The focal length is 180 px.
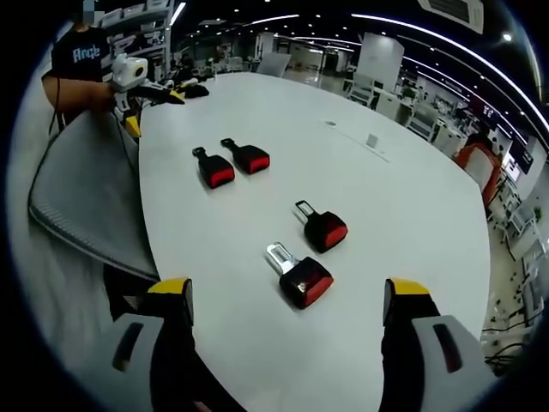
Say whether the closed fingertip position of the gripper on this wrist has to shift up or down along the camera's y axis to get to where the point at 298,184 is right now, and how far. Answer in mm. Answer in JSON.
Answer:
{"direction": "up", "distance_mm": 103}

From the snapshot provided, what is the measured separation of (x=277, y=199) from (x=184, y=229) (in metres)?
0.166

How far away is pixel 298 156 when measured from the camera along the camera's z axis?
43.6cm

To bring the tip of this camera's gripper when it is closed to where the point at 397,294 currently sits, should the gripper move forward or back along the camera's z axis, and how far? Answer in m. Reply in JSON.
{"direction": "back", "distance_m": 0.053}

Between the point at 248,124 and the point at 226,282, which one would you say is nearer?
the point at 226,282

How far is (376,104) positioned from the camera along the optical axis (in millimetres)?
2988

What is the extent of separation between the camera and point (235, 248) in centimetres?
24.3

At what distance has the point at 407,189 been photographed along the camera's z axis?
1.365 feet

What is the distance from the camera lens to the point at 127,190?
0.987 ft

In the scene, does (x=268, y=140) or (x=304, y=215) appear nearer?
(x=304, y=215)

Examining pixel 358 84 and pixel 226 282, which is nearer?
pixel 226 282

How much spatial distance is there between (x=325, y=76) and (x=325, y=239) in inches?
254.80

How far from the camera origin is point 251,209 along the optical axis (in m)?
0.298

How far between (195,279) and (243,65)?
5.150 m

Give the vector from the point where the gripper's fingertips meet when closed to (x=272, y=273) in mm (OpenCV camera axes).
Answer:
(-14, 27, 99)

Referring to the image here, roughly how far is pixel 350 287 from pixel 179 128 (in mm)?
640

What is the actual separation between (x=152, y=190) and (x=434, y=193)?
0.768 metres

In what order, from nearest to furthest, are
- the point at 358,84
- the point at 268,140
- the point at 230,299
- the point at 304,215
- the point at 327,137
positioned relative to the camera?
the point at 230,299
the point at 304,215
the point at 268,140
the point at 327,137
the point at 358,84

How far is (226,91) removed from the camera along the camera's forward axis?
931 millimetres

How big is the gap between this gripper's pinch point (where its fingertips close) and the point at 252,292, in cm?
9.7

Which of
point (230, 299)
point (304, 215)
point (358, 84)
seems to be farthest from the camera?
point (358, 84)

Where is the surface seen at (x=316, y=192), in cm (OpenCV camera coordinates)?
(7.1, -2.3, 34.7)

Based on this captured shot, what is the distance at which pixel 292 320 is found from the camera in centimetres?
18.2

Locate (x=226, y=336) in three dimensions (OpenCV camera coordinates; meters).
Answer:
(-0.061, 0.147, 0.159)

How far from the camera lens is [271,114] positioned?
65.9 centimetres

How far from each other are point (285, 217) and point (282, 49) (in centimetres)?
705.4

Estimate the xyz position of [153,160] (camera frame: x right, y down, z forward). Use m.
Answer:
(-0.316, -0.110, 0.368)
